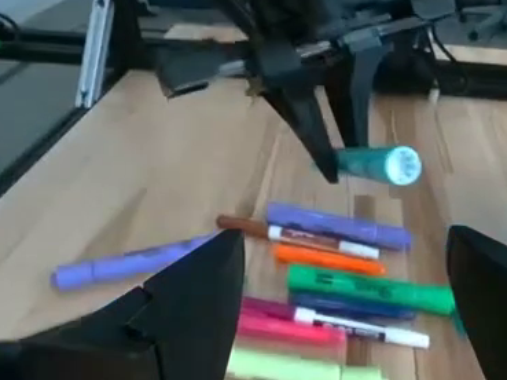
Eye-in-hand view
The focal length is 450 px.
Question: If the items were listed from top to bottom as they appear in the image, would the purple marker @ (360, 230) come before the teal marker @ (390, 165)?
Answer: no

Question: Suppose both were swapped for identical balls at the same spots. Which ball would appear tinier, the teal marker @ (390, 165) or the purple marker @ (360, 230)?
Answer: the purple marker

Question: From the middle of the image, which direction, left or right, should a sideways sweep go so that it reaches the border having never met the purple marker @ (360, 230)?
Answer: left

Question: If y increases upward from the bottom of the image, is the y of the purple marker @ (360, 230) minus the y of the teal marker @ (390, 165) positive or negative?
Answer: negative

